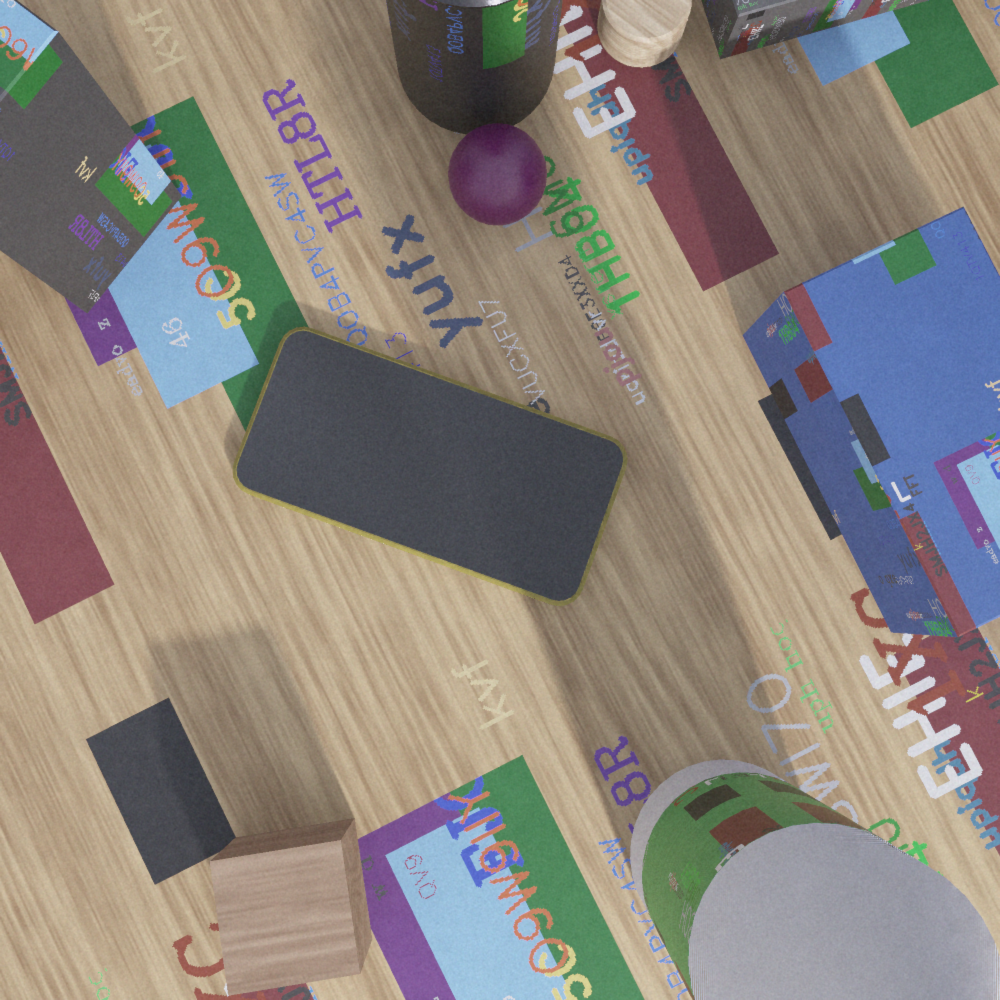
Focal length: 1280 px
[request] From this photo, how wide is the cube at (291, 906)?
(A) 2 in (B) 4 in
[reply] A
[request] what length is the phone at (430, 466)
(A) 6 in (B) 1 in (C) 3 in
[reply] A
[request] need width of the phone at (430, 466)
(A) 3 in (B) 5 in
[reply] A
